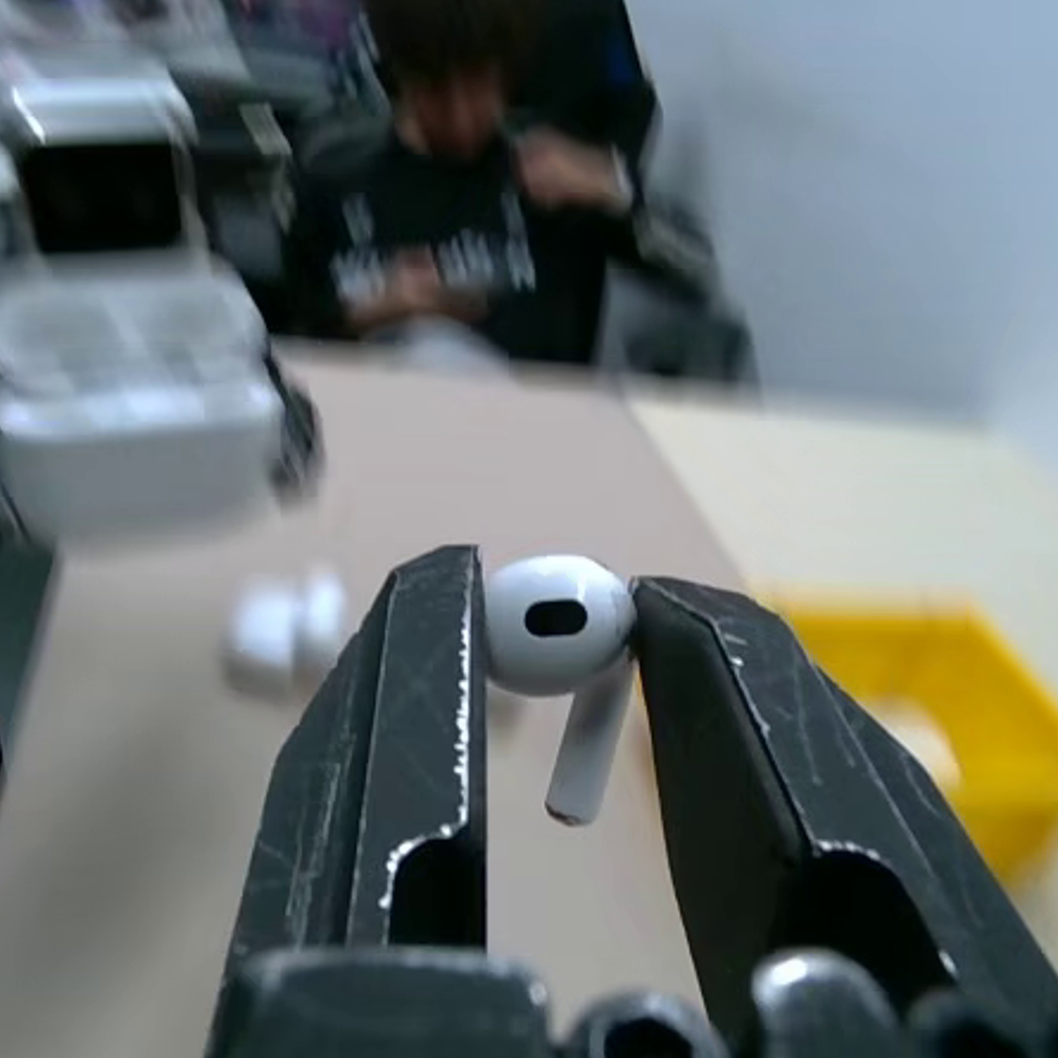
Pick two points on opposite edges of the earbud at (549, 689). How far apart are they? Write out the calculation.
True size: about 1.4 cm
Edges: (505, 689), (628, 689)
Size in the image = 628 - 505 = 123 px
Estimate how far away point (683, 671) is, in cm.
8.1
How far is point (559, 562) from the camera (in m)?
0.099
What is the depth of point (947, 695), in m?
0.443
